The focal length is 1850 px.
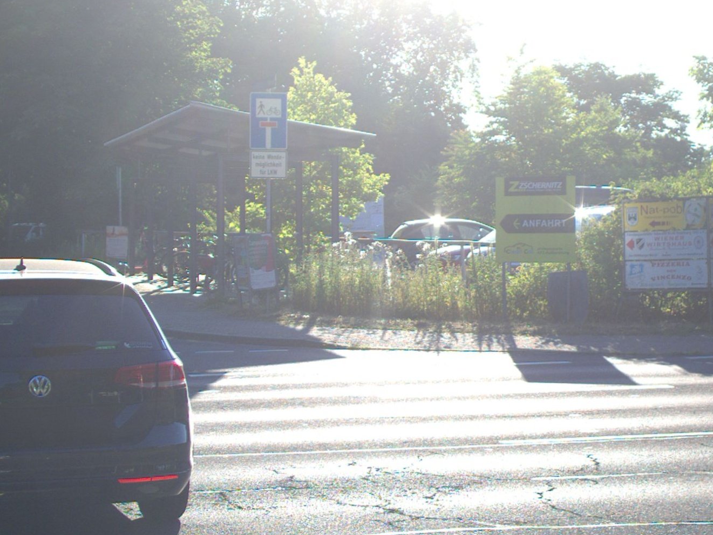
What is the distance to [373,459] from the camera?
539 inches

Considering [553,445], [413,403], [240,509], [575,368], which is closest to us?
[240,509]

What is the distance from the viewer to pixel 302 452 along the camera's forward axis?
1430 cm

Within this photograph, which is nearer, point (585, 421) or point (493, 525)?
point (493, 525)

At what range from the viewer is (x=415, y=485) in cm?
1239

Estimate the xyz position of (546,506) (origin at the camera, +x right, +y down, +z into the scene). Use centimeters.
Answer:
(117, 146, 1133)

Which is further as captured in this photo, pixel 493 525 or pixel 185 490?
pixel 493 525

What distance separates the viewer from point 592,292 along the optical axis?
26.8 meters

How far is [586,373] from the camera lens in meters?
21.1

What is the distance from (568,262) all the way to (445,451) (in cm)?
1315

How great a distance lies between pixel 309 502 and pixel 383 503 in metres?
0.48

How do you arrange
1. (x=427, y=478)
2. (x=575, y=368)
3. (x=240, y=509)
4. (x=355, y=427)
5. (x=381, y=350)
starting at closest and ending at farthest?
1. (x=240, y=509)
2. (x=427, y=478)
3. (x=355, y=427)
4. (x=575, y=368)
5. (x=381, y=350)

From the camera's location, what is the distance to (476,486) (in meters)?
12.2

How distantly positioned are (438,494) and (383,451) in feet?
7.65

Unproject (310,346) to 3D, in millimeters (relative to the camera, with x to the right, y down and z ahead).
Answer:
(-610, 1052, 24691)

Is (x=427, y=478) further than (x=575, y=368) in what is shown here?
No

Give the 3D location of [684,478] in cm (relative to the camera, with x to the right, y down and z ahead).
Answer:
(223, 142, 1251)

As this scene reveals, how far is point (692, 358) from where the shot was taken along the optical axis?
23.3 m

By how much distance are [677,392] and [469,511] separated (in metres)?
8.14

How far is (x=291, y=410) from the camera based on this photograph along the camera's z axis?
17.3 m

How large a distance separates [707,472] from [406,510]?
2816 millimetres

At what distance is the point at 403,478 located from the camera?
489 inches

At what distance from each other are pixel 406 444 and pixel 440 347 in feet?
33.3
